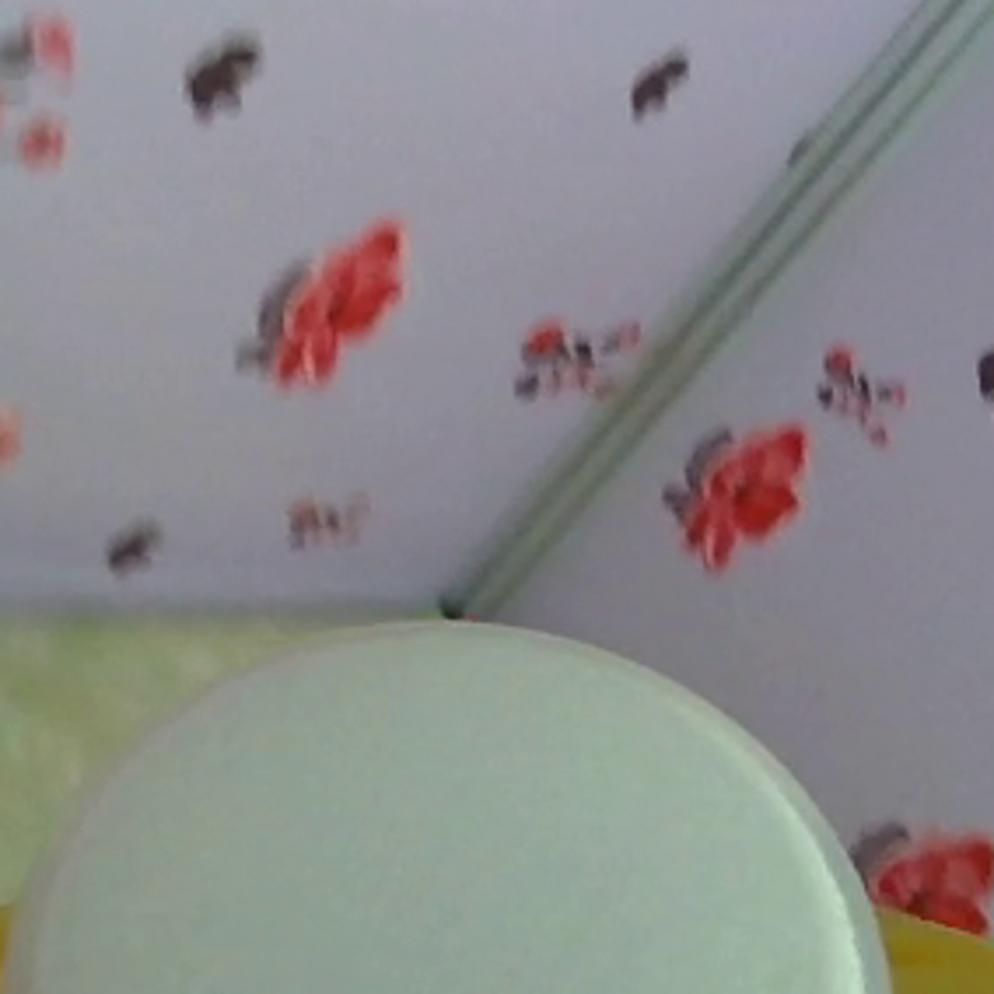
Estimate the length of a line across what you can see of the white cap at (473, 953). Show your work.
True size ≈ 4.0 cm
Edges: (12, 953), (880, 953)
Size in the image = 880 − 12 = 868 px
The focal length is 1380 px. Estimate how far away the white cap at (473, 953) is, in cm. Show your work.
Depth = focal length × true size / size in the image = 1380 × 4.0 / 868 = 6.4 cm
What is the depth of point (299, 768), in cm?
7.0
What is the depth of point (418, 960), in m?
0.06
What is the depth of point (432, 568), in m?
1.02
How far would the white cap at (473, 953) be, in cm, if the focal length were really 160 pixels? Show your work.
Depth = focal length × true size / size in the image = 160 × 4.0 / 868 = 0.7 cm
